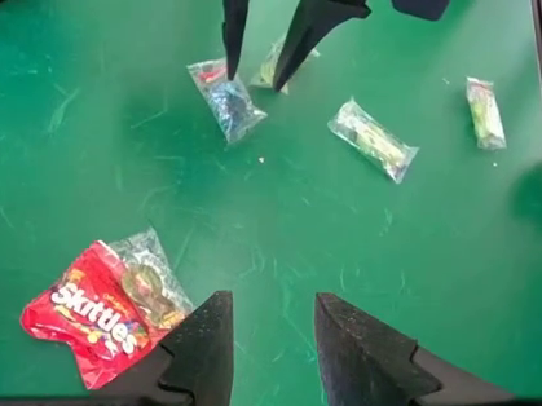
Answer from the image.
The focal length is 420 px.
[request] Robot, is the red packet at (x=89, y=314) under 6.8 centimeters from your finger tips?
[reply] no
